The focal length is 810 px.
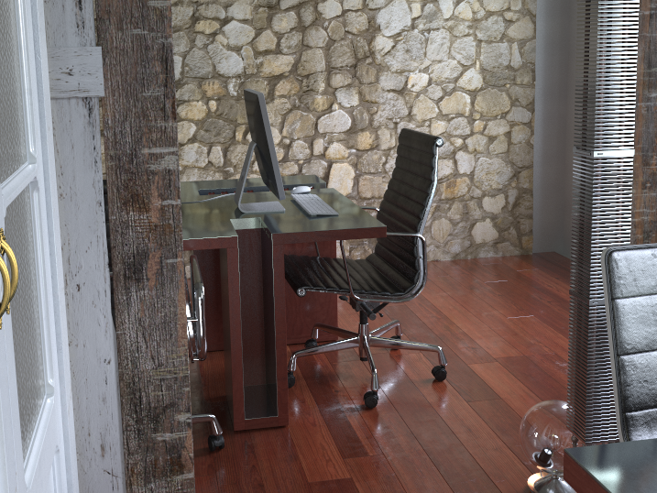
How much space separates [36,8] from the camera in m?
1.49

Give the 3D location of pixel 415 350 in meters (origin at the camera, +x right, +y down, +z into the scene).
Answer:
(0.40, 0.47, 3.80)

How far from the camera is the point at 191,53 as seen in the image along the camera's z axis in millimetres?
4691

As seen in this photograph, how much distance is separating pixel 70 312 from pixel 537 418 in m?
1.41

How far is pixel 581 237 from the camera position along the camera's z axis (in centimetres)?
221

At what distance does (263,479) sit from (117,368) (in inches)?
32.7

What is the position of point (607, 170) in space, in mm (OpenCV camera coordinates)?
(728, -199, 2148)

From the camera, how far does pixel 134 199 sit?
198cm

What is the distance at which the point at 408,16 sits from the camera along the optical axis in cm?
492

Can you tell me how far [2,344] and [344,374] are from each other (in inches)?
99.8

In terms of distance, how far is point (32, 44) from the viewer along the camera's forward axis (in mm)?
1475

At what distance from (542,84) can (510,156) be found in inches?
19.7

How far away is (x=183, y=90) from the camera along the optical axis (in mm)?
4725

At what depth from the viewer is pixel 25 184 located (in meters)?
1.33

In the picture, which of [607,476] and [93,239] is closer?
[607,476]

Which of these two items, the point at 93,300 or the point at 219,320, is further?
the point at 219,320

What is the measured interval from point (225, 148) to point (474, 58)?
1662 mm

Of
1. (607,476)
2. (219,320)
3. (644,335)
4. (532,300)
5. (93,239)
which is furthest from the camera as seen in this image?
(532,300)

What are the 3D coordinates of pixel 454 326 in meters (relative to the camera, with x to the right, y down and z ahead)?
(0.62, 0.39, 4.10)

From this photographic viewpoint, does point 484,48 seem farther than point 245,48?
Yes

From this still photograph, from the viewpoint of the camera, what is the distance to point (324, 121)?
495 centimetres

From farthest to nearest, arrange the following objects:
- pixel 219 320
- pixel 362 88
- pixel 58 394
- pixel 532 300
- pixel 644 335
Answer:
1. pixel 362 88
2. pixel 532 300
3. pixel 219 320
4. pixel 644 335
5. pixel 58 394

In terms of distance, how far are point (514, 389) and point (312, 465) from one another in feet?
3.27
